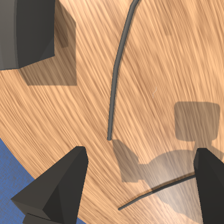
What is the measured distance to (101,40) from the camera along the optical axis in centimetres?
11.0

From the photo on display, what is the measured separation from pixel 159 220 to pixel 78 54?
25.9 centimetres

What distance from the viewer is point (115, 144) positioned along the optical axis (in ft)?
0.489

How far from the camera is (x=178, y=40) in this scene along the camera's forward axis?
102 mm

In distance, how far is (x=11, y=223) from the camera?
1.098 ft

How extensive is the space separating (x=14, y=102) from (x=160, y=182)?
179 millimetres

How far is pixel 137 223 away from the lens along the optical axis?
22.2 centimetres

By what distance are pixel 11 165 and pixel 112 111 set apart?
0.487 m

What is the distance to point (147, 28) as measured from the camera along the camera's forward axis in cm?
10.2

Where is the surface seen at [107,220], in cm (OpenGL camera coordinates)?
(-1.4, -17.6, -22.4)

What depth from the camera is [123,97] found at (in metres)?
0.127

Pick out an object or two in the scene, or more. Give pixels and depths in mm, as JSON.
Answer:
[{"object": "cube", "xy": [9, 33], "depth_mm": 68}]

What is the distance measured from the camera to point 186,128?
0.436ft

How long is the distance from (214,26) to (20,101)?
180 millimetres

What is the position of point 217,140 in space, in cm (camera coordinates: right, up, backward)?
(10.4, -2.9, -13.4)
